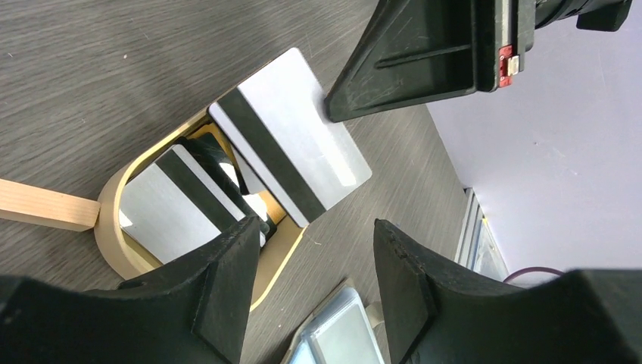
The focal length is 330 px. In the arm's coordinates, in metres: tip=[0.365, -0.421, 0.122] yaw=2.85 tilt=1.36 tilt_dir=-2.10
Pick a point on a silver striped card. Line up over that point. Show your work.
Silver striped card: pixel (288, 136)
Where the gripper would land: (204, 250)
Error right in the image: about -0.010 m (measured in the arm's xy plane; from this camera angle, the point appears right of the landing spot)
Error up in the image: about 0.046 m
Image right, in the arm's axes = (cos(yaw), sin(yaw)) = (cos(2.85), sin(2.85)) = (-0.958, 0.287)
Image up, in the arm's axes = (-sin(yaw), cos(yaw)) = (-0.287, -0.958)
Move = error right * image right + error up * image up = -0.010 * (-0.958, 0.287) + 0.046 * (-0.287, -0.958) = (-0.004, -0.047) m
Target = tip + move = (0.365, -0.421) + (-0.004, -0.047) = (0.361, -0.468) m
Distance to move = sqrt((-0.004)^2 + (-0.047)^2) = 0.047 m
Lined up before the move (within 0.02 m)? 0.047 >= 0.02, so no
